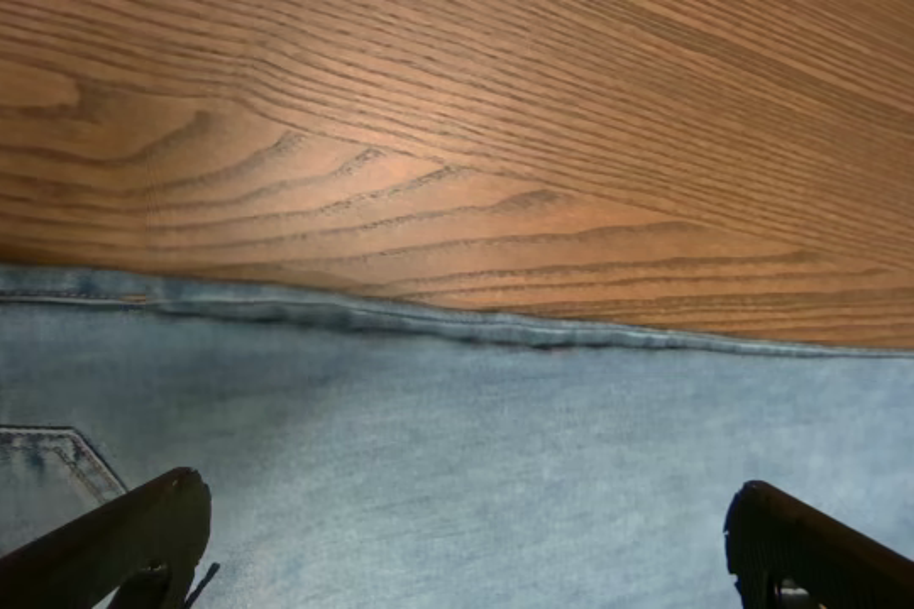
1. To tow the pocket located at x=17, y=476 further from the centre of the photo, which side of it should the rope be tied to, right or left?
left
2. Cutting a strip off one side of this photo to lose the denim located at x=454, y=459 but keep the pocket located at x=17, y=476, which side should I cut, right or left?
right
